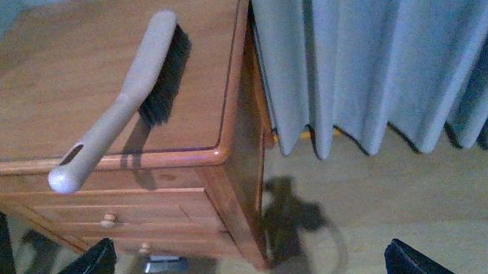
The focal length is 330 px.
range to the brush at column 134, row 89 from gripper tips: 11.2in
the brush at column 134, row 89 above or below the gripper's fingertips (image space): above
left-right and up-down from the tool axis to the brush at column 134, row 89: 3.9in left, 1.0in down
